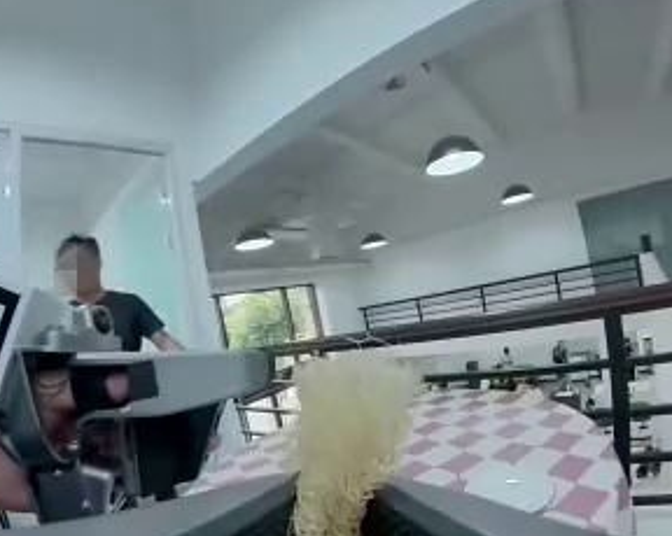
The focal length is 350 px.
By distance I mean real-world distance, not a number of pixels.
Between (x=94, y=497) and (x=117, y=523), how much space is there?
0.121 metres

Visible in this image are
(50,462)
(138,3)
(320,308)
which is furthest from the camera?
(320,308)

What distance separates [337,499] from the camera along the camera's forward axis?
0.082m

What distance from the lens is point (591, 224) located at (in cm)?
381.9

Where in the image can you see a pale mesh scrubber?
[344,436]

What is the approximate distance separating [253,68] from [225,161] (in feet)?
1.721

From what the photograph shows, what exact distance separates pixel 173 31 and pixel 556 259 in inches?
188.59

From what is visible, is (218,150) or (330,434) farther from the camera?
(218,150)

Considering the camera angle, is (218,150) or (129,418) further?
(218,150)

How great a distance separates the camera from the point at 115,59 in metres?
1.901

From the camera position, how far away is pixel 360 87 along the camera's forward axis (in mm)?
1415

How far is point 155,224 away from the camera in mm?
2022

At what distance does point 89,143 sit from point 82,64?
1.833 feet

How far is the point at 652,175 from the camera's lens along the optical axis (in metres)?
3.199

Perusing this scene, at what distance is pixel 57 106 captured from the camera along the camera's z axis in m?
1.595

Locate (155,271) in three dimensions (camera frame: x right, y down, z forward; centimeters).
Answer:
(-107.6, 1.2, 194.5)

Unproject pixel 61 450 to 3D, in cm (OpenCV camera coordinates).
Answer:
(-13.3, 8.6, 13.0)

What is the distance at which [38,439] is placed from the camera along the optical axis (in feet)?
0.400
